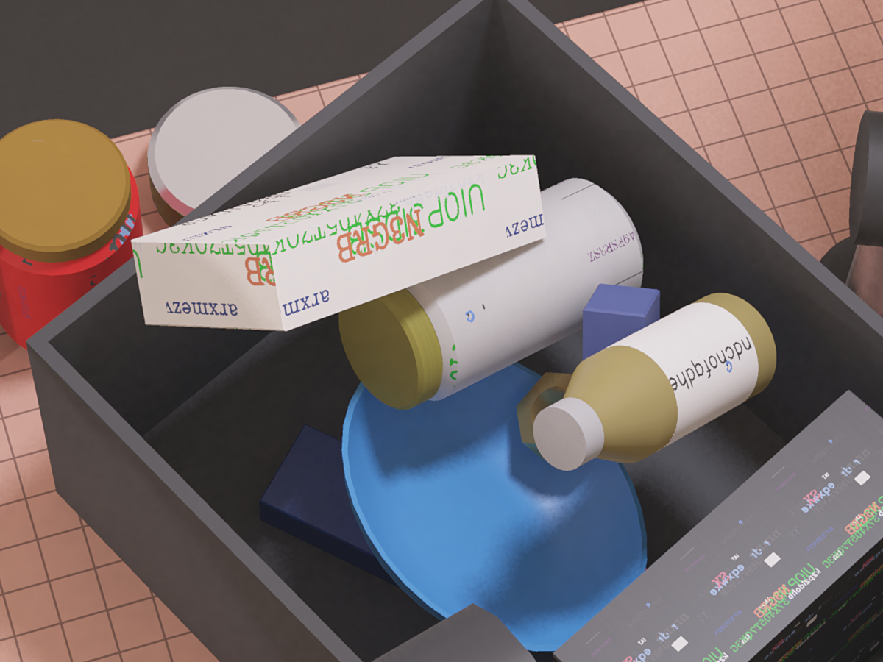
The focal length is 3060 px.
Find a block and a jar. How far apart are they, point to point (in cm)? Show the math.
Block: at (616, 315), depth ≈ 144.0 cm
Jar: at (494, 303), depth ≈ 143.4 cm
Gap across the image ≈ 5.8 cm
Depth gap = 144.0 - 143.4 = 0.6 cm
Total distance = sqrt(gap across the image^2 + depth gap^2) = sqrt(5.8^2 + 0.6^2) = 5.8 cm
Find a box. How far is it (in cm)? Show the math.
Pixel: (338, 242)
Edge pixels: (143, 305), (538, 181)
Span in pixels = sqrt((538 - 143)^2 + (305 - 181)^2) = 414 px
Actual span ≈ 20.0 cm
Distance from the camera = focal length * actual span / span in pixels = 3060 * 20.0 / 414 = 147.8 cm
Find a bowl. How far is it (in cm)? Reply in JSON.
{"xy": [489, 511], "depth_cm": 150.5}
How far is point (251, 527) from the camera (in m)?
1.55
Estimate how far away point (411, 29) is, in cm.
244.2
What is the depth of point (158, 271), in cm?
137.1
